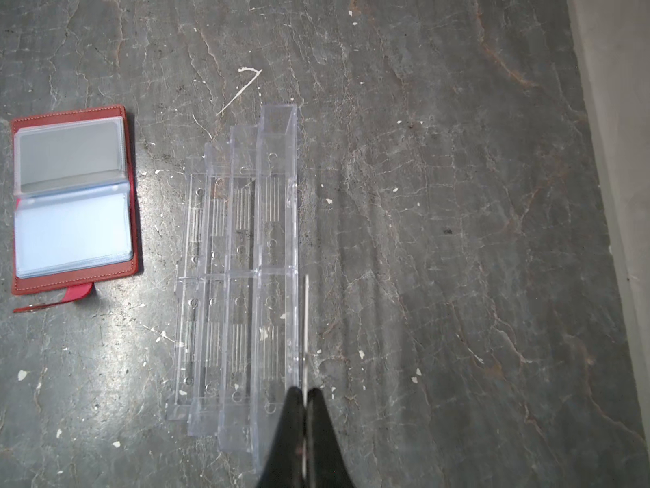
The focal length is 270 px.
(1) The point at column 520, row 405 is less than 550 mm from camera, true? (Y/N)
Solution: Y
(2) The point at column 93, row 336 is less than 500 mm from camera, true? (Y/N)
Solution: Y
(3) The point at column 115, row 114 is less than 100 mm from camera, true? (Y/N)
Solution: N
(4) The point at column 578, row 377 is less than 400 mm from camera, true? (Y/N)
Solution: Y
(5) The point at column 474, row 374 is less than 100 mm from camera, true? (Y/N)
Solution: N
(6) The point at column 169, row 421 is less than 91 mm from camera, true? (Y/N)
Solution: N
